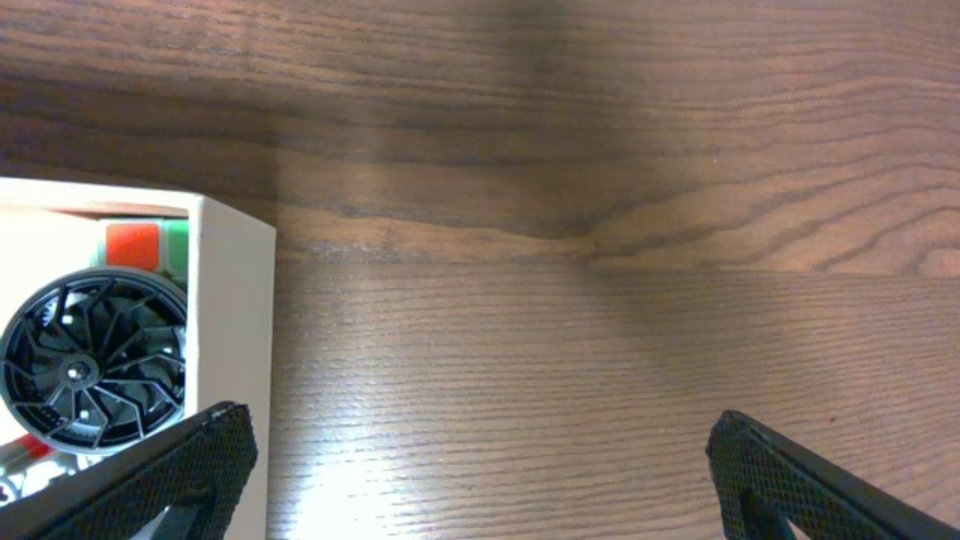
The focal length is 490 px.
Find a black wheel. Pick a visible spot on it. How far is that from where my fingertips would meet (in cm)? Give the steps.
Where the fingertips would meet: at (474, 446), depth ≈ 9.5 cm
Black wheel: at (95, 335), depth ≈ 13.1 cm
Ahead = object depth − fingertip depth = 13.1 − 9.5 = 3.6 cm
Right of the fingertips ≈ -10.3 cm
Down from the fingertips ≈ -1.7 cm
Straight-line distance = √(ahead² + right² + down²) = √(3.6² + (-10.3)² + (-1.7)²) = 11.0 cm
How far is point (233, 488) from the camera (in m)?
0.089
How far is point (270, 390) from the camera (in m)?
0.216
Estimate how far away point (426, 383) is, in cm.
23.2
